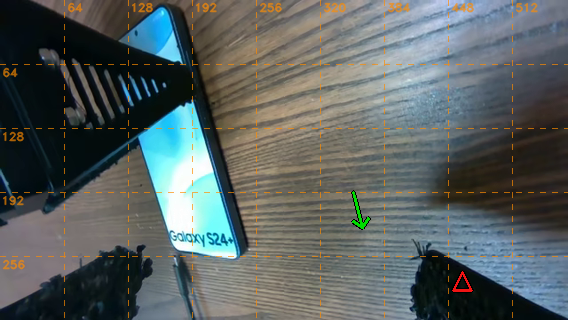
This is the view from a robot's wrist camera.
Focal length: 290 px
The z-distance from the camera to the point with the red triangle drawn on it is 7.3 centimeters.
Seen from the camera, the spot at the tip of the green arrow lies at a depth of 13.6 centimeters.
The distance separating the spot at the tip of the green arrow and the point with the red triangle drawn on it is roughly 6.3 centimeters.
